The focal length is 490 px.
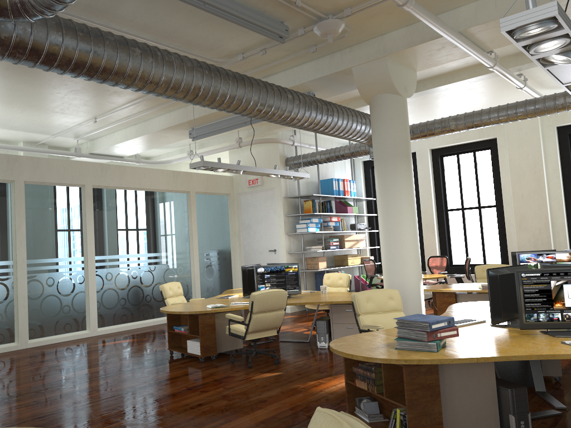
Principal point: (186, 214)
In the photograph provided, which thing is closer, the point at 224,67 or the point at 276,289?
the point at 276,289

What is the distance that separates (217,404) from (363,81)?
16.2 ft

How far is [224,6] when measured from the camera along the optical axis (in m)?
5.48

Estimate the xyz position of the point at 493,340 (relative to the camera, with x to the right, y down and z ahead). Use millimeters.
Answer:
(2499, 1032, 4024)

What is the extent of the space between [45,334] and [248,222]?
19.3 feet

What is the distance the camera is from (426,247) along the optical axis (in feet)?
42.8

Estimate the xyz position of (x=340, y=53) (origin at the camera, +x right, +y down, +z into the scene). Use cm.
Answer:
(228, -237, 732)

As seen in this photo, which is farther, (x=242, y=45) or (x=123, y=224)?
(x=123, y=224)

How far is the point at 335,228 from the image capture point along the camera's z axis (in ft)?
42.3

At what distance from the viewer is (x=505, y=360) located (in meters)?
3.50

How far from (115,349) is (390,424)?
537 cm

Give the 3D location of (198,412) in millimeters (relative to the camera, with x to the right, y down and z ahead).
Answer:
(114, 1962, 4893)

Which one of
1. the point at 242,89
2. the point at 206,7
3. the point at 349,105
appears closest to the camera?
the point at 206,7

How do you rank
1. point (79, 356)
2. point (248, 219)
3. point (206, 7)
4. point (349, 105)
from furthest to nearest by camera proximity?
point (248, 219) > point (349, 105) > point (79, 356) > point (206, 7)

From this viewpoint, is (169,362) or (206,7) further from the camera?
(169,362)

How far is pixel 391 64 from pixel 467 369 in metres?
4.57

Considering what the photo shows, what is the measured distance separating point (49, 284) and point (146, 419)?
5145mm

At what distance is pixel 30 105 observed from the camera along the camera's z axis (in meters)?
9.20

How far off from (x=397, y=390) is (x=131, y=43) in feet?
13.0

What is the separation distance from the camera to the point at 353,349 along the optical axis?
398 centimetres

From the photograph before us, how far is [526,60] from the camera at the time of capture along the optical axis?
25.9ft

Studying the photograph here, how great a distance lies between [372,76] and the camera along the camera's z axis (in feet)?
23.1

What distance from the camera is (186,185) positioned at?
11.9 metres
